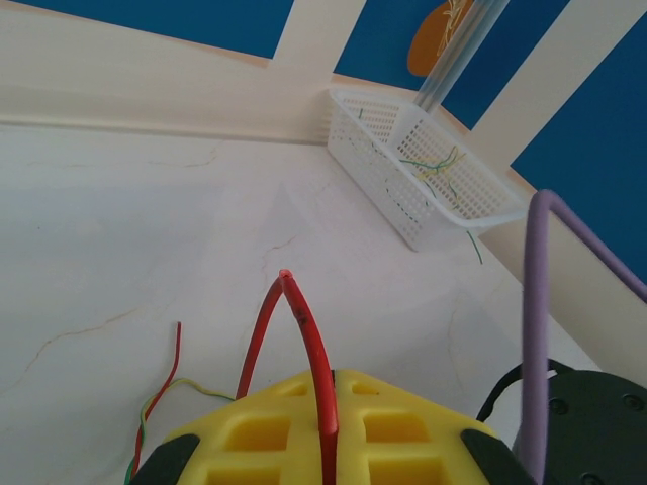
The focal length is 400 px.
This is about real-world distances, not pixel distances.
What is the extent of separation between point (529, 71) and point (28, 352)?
0.824 meters

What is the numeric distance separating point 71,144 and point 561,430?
1.780ft

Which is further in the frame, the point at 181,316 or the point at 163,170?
the point at 163,170

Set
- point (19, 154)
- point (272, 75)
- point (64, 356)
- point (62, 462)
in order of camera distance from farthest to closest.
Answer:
1. point (272, 75)
2. point (19, 154)
3. point (64, 356)
4. point (62, 462)

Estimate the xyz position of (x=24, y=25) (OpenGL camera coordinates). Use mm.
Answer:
(-316, 228, -417)

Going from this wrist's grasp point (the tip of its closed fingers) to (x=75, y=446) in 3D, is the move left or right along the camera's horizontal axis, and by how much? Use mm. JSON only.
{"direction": "left", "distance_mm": 174}

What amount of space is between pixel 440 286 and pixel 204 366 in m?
0.375

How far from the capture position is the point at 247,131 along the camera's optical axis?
0.678 meters

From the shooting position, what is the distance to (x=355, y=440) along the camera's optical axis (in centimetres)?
6.2

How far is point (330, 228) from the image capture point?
580 mm

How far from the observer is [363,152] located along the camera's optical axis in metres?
0.650

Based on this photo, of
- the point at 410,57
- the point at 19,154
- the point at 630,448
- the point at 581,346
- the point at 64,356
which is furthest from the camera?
the point at 410,57

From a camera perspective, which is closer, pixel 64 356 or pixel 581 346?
pixel 64 356

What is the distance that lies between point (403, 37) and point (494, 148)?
272 mm

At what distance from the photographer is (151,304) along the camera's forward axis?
1.222 ft

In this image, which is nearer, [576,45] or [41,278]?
[41,278]

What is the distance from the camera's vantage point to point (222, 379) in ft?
1.153

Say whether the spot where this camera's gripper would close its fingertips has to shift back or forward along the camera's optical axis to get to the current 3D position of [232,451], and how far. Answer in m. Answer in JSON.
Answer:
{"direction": "back", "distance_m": 0.033}

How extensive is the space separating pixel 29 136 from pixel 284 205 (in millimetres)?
314

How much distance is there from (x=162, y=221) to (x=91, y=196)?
7.8 cm

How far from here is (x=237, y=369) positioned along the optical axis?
36.4cm

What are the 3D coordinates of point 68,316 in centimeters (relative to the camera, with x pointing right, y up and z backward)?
(-21.5, -6.3, -33.1)

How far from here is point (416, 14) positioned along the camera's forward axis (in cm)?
68.3

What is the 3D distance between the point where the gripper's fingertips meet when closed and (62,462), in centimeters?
27.0

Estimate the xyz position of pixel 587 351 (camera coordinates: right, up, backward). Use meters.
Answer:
(0.459, -0.190, -0.685)

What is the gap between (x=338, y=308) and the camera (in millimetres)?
474

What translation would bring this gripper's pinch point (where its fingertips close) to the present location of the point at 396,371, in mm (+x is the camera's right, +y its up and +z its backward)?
(80, -110, -352)
